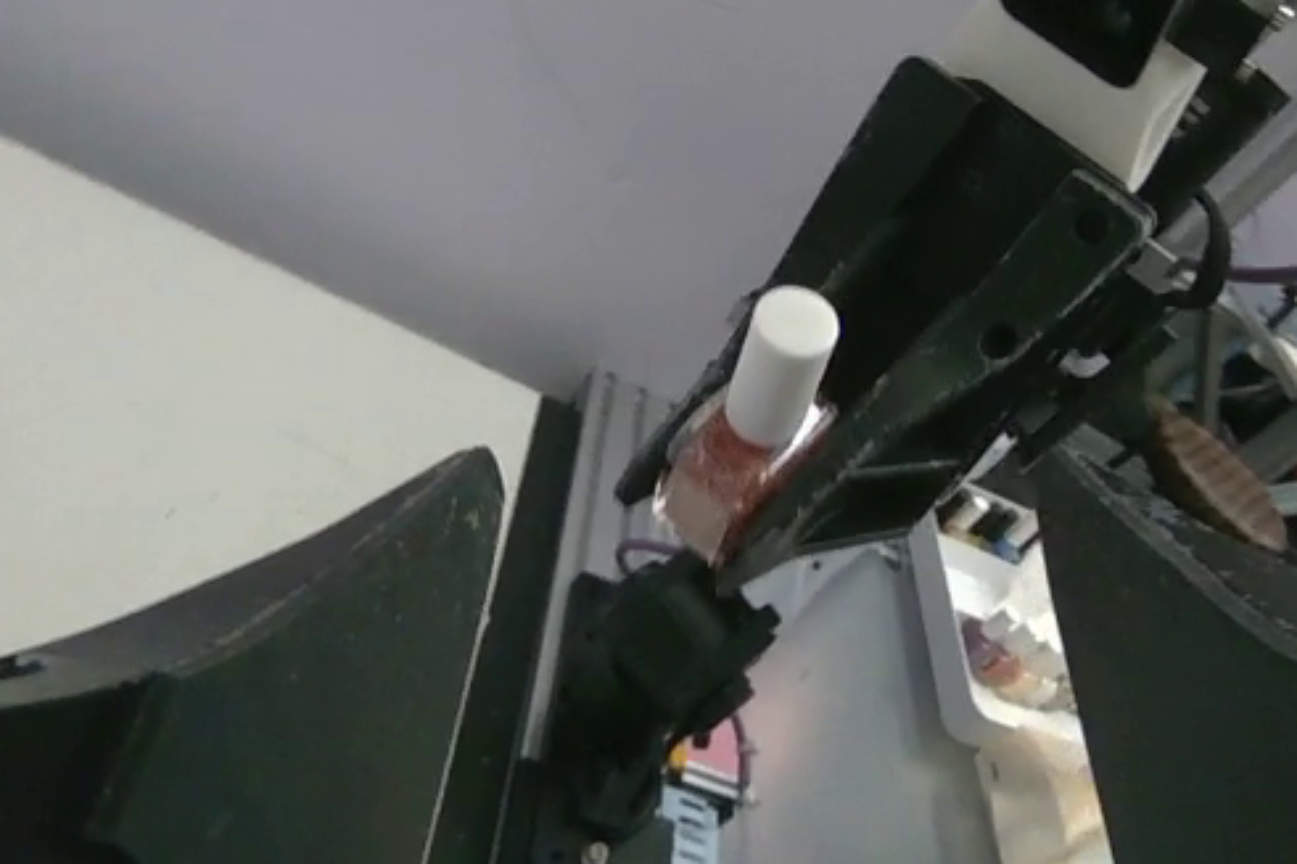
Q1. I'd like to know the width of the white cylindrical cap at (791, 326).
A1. 1.6 centimeters

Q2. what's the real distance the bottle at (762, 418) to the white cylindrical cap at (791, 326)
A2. 2.1 centimeters

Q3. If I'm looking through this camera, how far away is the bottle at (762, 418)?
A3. 20.3 centimeters

